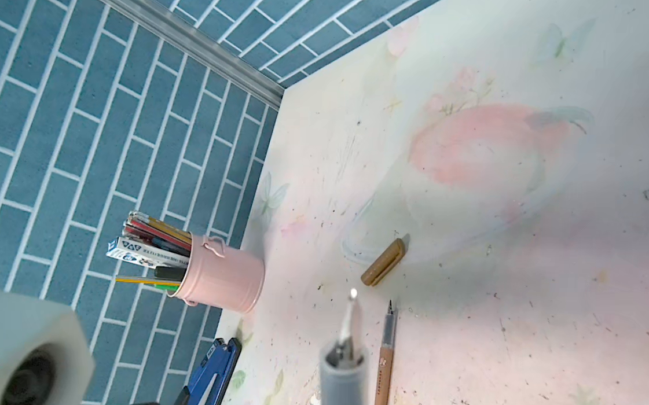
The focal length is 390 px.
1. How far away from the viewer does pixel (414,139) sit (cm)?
Roughly 43.3 centimeters.
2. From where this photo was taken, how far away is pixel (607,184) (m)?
Roughly 0.261 meters.
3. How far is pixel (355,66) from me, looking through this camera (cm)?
Roughly 59.2 centimeters.
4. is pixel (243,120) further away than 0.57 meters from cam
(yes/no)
Yes.
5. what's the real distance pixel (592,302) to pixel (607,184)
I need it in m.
Roughly 0.077 meters.
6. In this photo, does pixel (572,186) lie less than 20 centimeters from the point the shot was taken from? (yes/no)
No.
